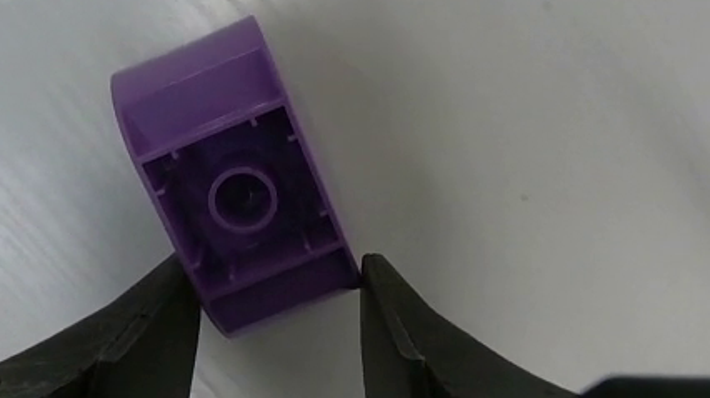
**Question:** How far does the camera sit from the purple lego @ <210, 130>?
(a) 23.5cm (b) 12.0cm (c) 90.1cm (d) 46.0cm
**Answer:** b

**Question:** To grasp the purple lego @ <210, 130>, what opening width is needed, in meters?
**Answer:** 0.031m.

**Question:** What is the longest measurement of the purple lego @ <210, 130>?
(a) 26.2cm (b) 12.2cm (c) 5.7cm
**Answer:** c

